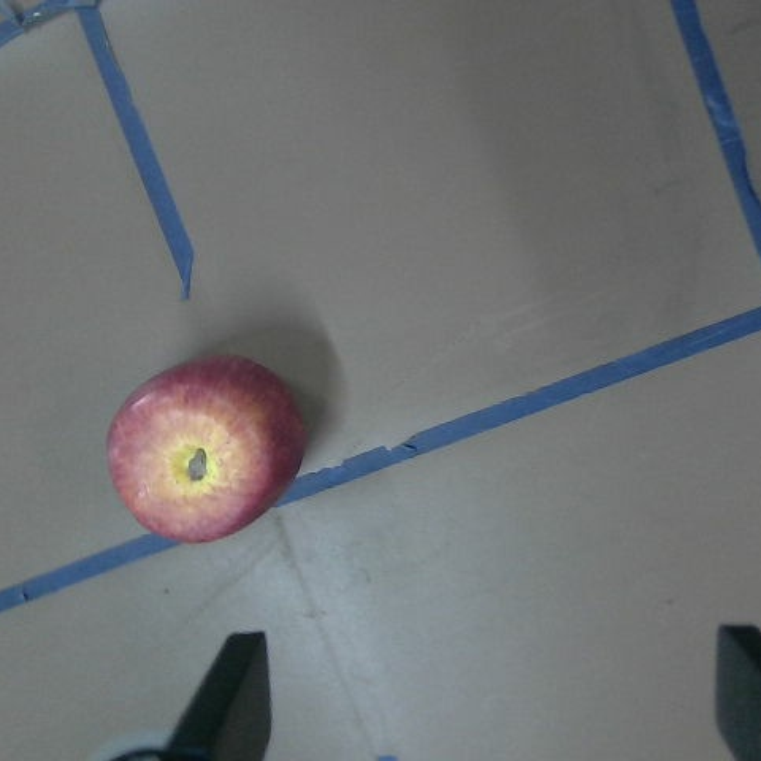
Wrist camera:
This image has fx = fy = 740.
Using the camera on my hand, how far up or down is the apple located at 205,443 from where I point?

Up: 21 mm.

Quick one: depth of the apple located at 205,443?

275 mm.

